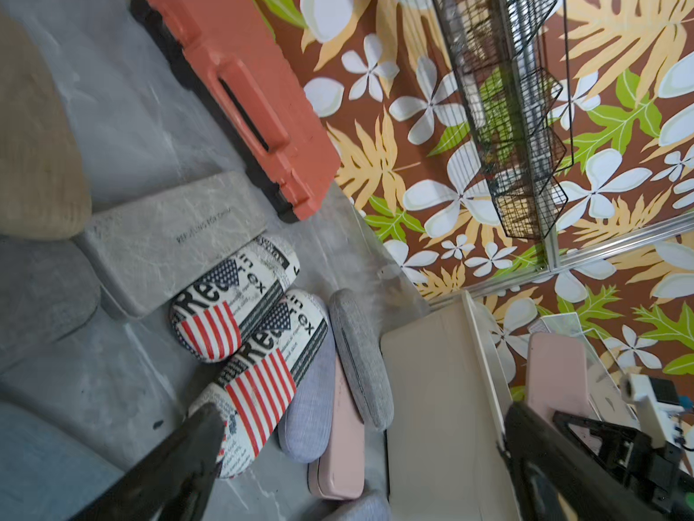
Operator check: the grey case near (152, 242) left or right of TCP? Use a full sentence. With the gripper as reference, the grey case near (152, 242) sits to the left.
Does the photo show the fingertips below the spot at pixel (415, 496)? No.
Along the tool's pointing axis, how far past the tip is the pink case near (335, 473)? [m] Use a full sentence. Looking down the gripper's axis, the fingertips are behind the pink case near (335, 473) by 0.107 m.
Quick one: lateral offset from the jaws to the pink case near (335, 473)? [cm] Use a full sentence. The arm's lateral step to align the jaws with the pink case near (335, 473) is 2.6 cm left.
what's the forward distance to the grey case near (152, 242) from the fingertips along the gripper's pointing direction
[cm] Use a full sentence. Along the tool axis, the grey case near (152, 242) sits beyond the tool tip by 12.5 cm.
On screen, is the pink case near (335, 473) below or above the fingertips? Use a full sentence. In the photo, the pink case near (335, 473) is below the fingertips.
